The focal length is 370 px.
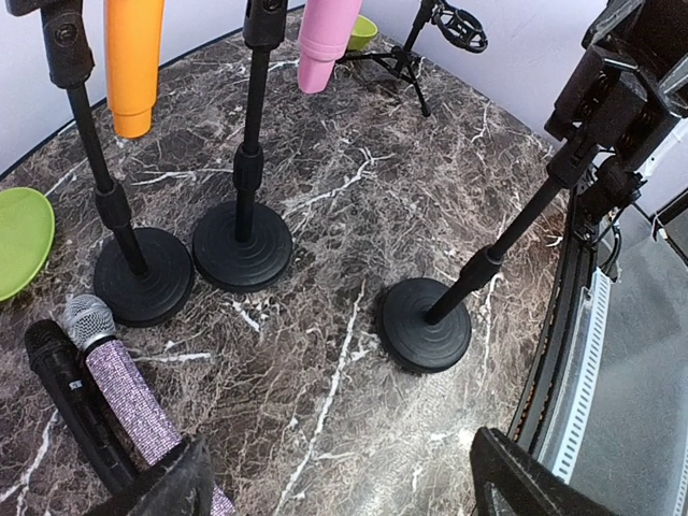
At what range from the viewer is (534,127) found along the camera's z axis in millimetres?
750

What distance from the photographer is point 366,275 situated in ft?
1.365

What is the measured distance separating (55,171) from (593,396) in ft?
2.610

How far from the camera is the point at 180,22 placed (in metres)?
0.501

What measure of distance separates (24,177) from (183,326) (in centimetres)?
31.3

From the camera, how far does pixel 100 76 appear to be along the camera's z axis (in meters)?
0.437

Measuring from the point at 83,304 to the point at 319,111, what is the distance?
0.422 m

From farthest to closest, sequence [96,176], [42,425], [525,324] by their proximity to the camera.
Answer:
[525,324] → [42,425] → [96,176]

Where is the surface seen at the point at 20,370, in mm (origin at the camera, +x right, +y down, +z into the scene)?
(-316, 111, 265)

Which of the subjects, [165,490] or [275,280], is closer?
[165,490]

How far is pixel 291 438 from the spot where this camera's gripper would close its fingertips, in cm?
25.2

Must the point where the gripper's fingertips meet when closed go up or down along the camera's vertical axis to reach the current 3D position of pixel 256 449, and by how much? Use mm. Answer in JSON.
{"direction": "down", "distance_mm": 119}

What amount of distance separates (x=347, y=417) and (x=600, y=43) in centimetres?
37.7

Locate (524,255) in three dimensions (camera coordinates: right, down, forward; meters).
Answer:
(0.281, -0.007, 0.500)

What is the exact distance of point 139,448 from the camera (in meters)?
0.249

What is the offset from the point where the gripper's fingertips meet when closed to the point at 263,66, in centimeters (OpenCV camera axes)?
(-4.6, -17.2, 10.9)

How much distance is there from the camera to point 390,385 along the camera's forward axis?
362 millimetres

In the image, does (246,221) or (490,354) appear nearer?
(246,221)

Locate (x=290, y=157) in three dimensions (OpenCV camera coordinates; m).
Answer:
(-0.058, -0.135, 0.473)

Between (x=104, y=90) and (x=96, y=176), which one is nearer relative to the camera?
(x=96, y=176)

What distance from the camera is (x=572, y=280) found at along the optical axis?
1.659ft

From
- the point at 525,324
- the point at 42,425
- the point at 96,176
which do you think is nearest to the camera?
the point at 96,176

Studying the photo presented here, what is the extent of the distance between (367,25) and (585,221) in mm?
572

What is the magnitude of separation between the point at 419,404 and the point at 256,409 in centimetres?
16.6

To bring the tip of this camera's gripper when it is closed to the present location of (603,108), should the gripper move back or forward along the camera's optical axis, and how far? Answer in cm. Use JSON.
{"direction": "forward", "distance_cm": 6.7}

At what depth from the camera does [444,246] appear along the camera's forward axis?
0.466 meters

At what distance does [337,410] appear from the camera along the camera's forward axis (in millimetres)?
337
